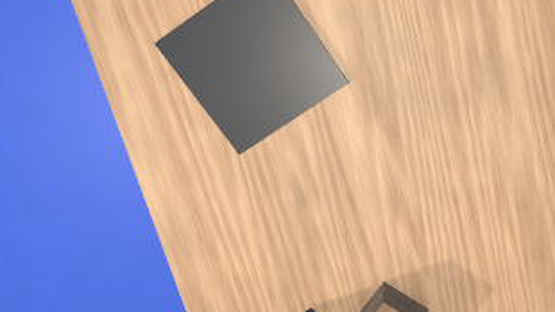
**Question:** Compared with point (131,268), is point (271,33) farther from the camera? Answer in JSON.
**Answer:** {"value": false}

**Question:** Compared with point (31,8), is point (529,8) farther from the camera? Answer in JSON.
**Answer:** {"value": false}

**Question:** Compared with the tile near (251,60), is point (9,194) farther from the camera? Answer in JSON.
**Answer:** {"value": true}

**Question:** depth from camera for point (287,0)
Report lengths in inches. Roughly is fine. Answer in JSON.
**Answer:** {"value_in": 12}

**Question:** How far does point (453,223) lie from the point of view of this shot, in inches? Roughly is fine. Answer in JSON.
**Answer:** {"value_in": 13}

